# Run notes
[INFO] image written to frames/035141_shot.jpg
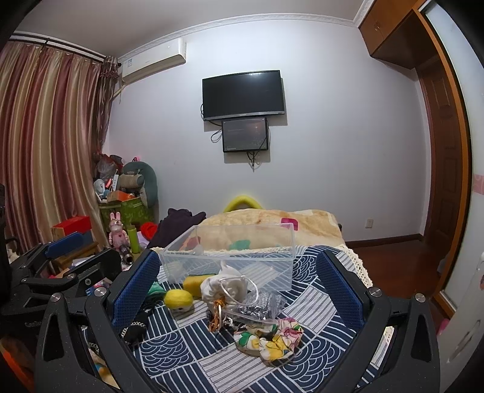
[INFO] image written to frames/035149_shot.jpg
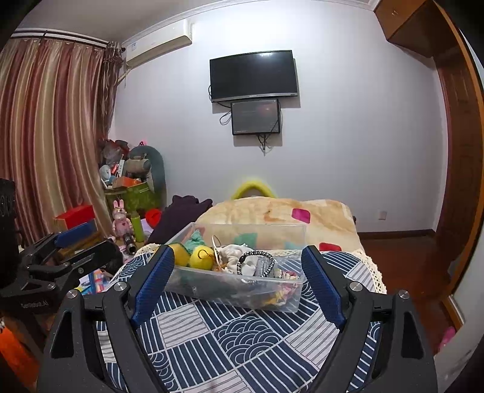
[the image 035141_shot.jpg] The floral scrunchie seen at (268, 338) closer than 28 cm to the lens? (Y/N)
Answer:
Y
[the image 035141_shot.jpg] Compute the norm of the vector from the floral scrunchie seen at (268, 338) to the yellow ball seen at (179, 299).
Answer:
about 15.0 cm
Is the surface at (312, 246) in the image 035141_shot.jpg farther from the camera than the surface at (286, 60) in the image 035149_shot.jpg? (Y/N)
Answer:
N
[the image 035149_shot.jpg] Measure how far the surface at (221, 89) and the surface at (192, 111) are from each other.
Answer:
about 35.4 cm
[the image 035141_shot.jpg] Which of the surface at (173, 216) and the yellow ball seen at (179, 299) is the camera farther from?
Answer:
the surface at (173, 216)
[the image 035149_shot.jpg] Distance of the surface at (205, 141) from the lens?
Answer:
about 163.0 cm
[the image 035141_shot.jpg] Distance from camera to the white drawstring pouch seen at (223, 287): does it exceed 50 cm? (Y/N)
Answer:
N
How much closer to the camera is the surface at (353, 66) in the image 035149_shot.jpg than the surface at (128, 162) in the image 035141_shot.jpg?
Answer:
79.4 cm
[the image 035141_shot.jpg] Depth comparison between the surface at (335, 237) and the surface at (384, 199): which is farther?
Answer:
the surface at (384, 199)
